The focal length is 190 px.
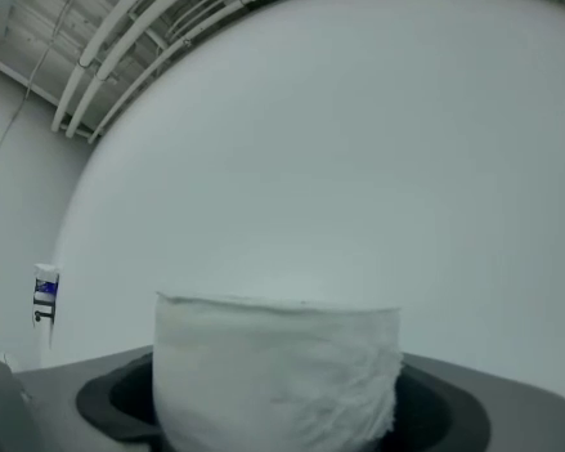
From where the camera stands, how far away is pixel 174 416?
46mm

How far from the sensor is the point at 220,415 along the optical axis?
4.6 cm

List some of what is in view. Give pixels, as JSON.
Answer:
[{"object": "roll", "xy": [278, 410]}]

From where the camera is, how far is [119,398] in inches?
1.47

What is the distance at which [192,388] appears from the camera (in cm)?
5.0
